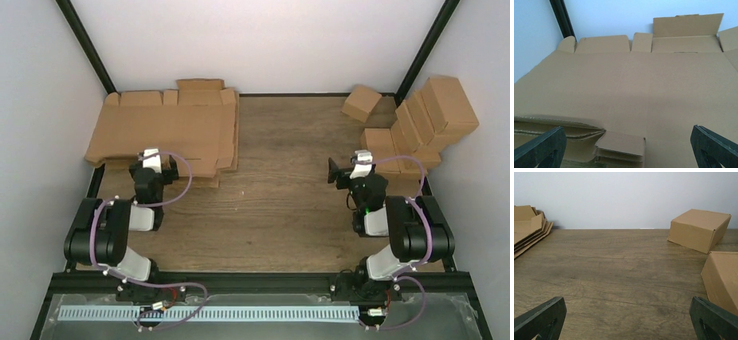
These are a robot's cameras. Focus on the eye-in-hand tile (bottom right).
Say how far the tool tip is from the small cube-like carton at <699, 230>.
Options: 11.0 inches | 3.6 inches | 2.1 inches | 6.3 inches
11.0 inches
